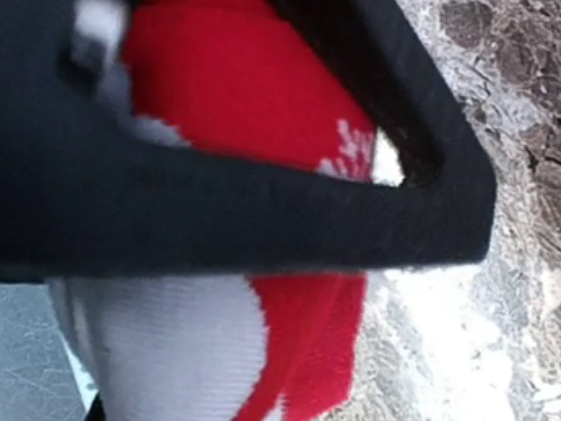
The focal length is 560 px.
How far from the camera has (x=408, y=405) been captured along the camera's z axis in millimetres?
188

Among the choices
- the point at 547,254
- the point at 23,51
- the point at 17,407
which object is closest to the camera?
the point at 23,51

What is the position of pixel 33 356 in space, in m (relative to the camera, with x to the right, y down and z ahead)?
(-0.151, 0.094, 0.316)

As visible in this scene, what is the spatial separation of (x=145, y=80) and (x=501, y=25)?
13.9 cm

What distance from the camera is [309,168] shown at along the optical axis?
6.4 centimetres

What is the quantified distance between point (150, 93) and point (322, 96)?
22 mm

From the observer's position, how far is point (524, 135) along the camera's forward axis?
15.9 centimetres

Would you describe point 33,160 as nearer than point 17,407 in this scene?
Yes

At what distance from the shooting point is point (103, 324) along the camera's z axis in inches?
2.26

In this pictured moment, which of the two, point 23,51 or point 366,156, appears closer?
point 23,51

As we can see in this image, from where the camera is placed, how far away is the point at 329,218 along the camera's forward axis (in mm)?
60

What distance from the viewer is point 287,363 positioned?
0.064m

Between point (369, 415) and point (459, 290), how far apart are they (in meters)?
0.059

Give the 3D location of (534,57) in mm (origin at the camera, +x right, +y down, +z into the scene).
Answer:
(78, -44, 154)

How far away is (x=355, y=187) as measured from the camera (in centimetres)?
6.3

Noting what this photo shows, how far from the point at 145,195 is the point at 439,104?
4.8cm

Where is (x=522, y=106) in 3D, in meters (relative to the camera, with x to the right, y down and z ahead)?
(0.074, -0.030, 0.158)

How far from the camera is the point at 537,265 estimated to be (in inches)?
6.33

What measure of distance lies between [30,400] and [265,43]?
0.339 m

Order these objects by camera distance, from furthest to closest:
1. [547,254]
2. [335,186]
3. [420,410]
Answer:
[420,410] > [547,254] > [335,186]

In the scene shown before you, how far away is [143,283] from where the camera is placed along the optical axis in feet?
0.183

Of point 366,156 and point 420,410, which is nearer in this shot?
point 366,156

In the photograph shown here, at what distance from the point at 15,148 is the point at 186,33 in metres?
0.028
